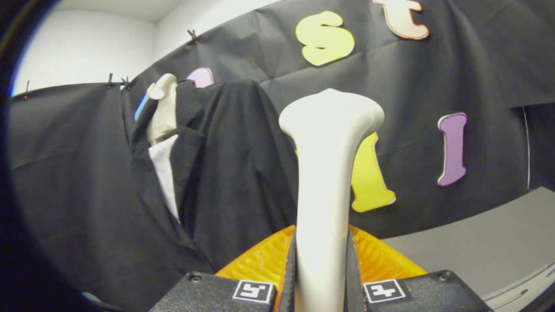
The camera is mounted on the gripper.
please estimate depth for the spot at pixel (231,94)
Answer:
It's 34.2 centimeters away.
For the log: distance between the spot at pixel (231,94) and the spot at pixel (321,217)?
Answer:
Around 29.5 centimeters, point to point.
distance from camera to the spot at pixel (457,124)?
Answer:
Depth: 52.3 centimeters.
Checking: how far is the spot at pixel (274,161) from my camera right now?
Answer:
Looks like 32.2 centimeters.
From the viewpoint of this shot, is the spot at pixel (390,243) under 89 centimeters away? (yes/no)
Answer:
yes
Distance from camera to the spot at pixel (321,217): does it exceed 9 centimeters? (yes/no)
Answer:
yes
